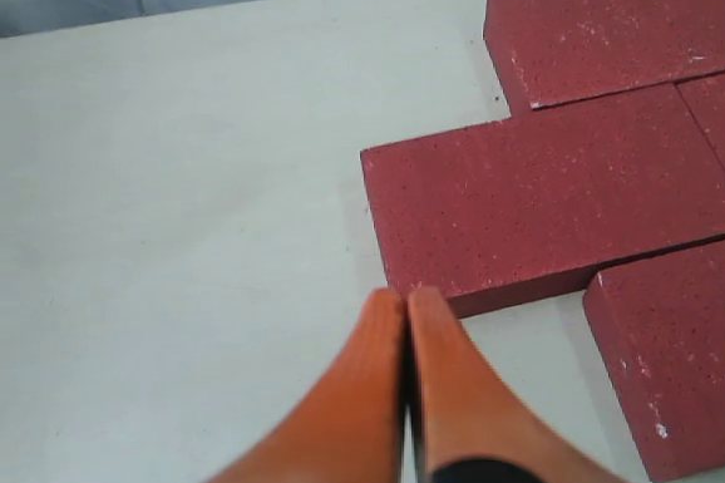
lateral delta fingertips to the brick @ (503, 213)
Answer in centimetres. right 6.7 cm
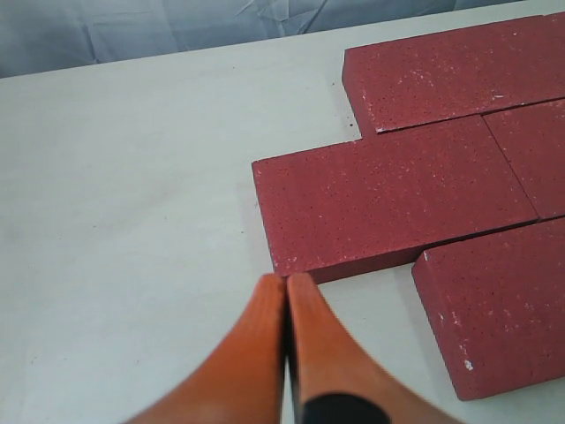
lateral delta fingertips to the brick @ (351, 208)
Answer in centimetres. right 6.2 cm
